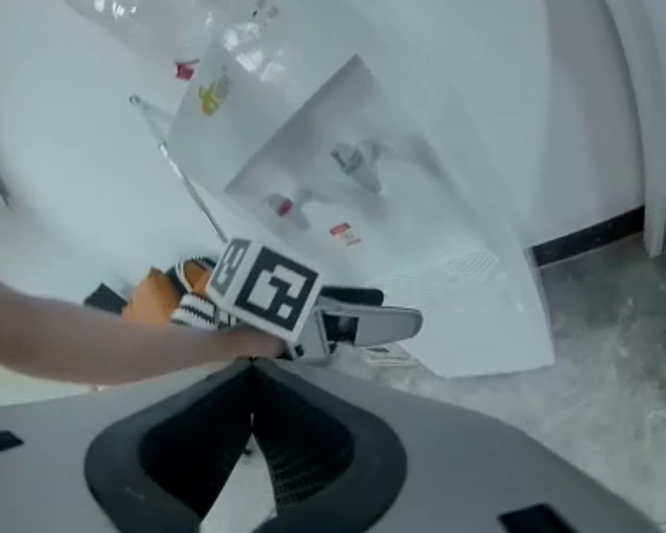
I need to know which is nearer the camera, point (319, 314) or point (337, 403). point (337, 403)
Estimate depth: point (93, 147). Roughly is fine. 668 mm
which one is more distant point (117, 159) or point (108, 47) point (117, 159)
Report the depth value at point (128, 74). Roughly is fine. 433 mm
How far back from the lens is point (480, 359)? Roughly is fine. 636 mm
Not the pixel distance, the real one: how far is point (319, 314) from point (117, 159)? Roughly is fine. 1003 mm
